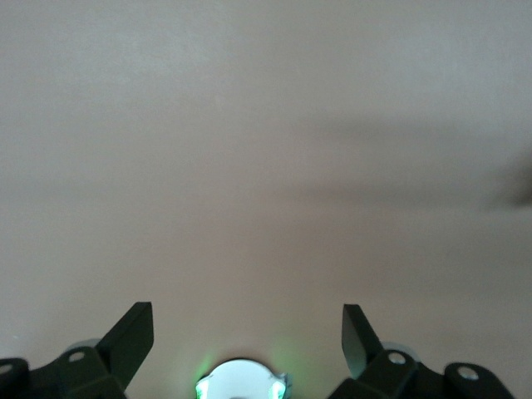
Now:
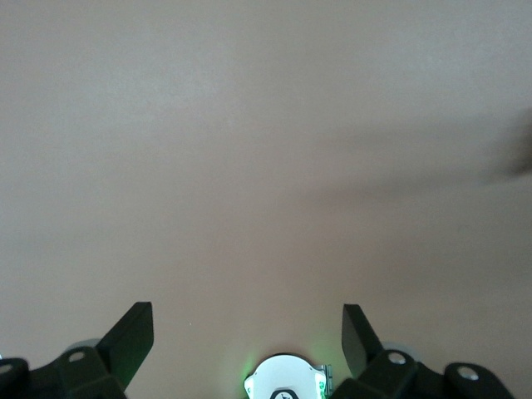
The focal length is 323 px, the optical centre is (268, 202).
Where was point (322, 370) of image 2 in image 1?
[283, 378]
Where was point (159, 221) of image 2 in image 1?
[122, 201]
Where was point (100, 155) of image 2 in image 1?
[58, 115]
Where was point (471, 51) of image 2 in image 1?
[500, 61]
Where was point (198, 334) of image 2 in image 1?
hidden
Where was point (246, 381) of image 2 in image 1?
[199, 383]
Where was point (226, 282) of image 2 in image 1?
[191, 277]
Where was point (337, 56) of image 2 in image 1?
[352, 42]
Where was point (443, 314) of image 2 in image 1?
[416, 337]
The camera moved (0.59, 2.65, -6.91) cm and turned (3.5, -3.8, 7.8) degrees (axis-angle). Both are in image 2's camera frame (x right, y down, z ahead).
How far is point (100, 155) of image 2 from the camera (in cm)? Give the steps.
Match in image 1: (58, 115)
Lens distortion: small
Corrected for the turn = (58, 115) rotated by (-3.5, 3.8, -7.8) degrees = (81, 165)
Parallax in x = 81 - 100 = -19 px
Pixels from centre = 81 - 268 = -187 px
Depth = (focal length * move right - pixels from centre * move ahead) / parallax = (323 * 0.59 - (-187) * (-6.91)) / (-19) = (190.57 - 1292.17) / (-19) = -1101.6 / (-19) = 58.0 cm
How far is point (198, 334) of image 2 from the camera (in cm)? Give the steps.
Match in image 1: hidden, so can't triangulate
Depth ≈ 68.2 cm
